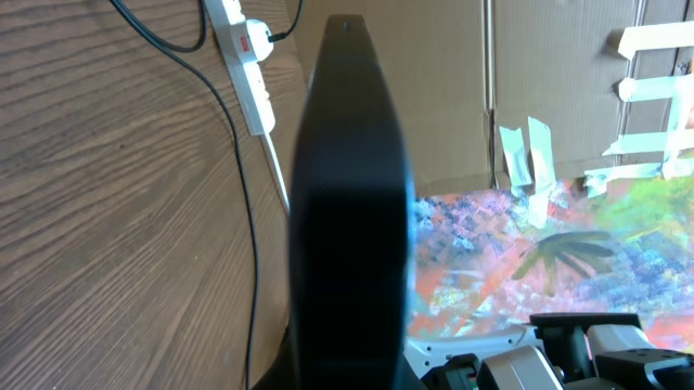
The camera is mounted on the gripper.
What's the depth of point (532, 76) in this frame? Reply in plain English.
Estimated at 0.821m.

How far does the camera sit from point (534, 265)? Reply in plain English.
1.089m, roughly.

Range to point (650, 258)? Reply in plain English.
About 1.038m from the camera.

